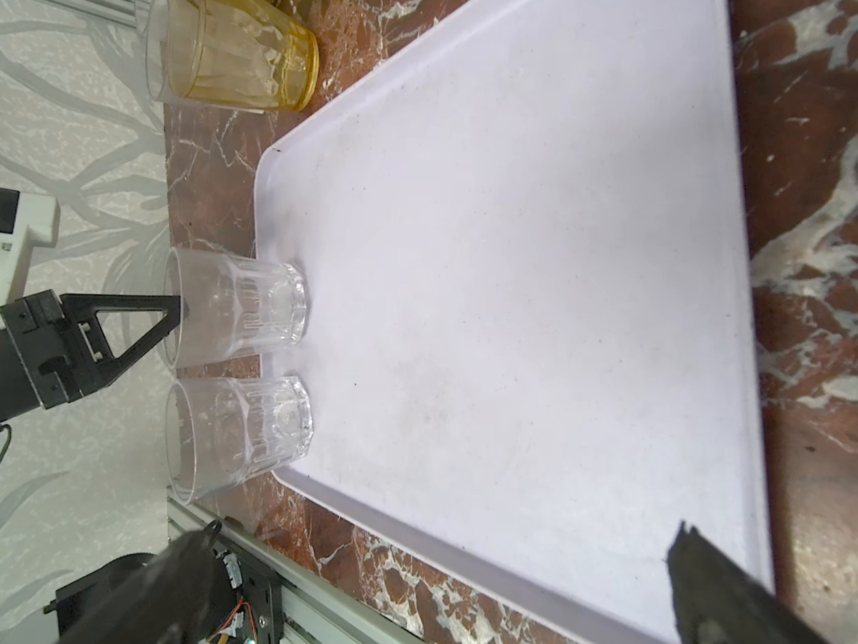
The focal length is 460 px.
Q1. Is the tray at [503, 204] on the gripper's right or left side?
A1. right

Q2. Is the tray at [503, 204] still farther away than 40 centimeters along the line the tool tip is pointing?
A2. no

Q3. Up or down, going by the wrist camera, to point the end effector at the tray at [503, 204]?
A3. up

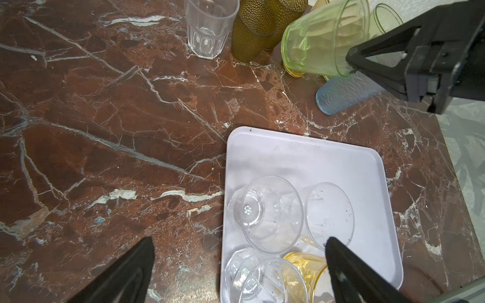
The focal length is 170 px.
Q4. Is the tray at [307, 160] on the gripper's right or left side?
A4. right

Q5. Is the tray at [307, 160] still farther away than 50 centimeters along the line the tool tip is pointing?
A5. no

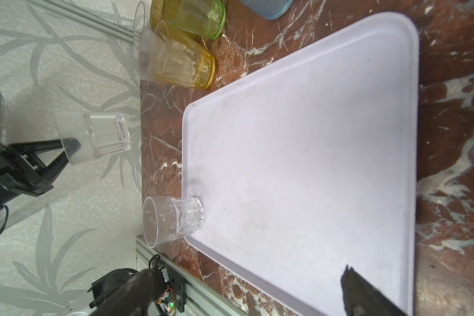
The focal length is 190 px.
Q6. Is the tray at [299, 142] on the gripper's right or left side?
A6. right

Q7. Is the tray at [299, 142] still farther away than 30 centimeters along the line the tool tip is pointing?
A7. no

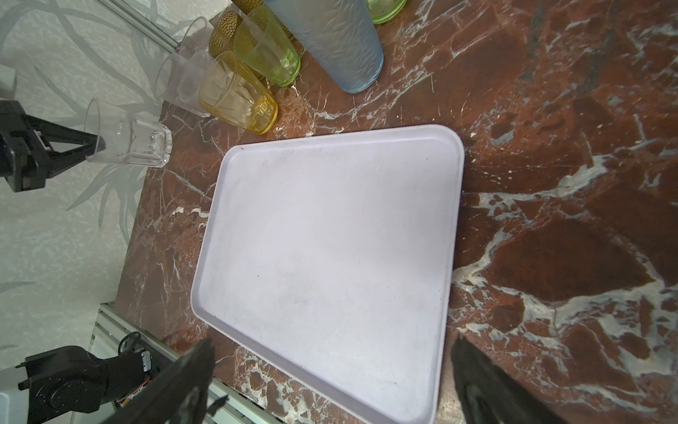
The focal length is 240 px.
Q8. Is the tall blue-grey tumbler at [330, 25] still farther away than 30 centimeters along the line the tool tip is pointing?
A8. no

